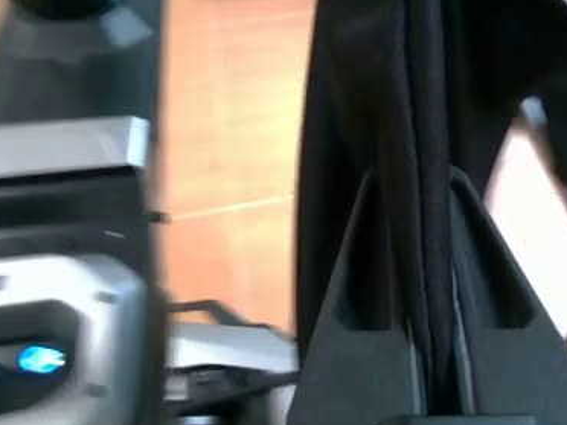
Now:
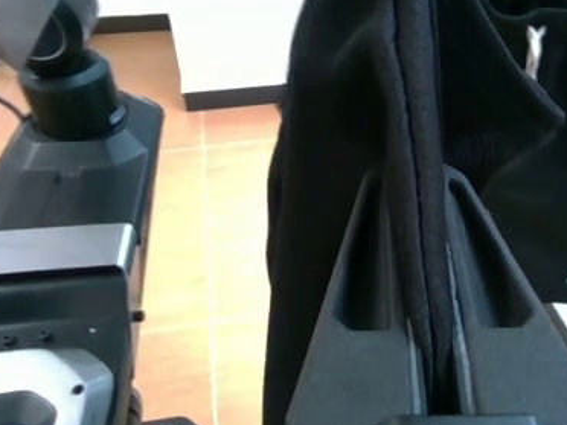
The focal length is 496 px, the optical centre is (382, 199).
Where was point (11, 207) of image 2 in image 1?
[12, 100]
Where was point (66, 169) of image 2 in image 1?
[65, 55]
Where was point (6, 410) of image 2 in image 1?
[37, 319]
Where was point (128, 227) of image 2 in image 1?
[139, 121]
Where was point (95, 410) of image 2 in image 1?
[128, 319]
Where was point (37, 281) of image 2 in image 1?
[50, 182]
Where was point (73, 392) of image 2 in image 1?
[103, 300]
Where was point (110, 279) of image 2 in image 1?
[125, 181]
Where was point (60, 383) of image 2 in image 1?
[88, 291]
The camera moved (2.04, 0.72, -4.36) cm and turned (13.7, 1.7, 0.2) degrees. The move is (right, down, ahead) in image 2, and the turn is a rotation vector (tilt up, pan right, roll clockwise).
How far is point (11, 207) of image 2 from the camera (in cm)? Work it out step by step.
In image 1: (12, 100)
Lens distortion: too large to triangulate
Depth ≈ 41.1 cm
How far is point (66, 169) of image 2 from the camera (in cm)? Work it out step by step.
In image 1: (65, 55)
Lens distortion: too large to triangulate
Depth ≈ 44.5 cm
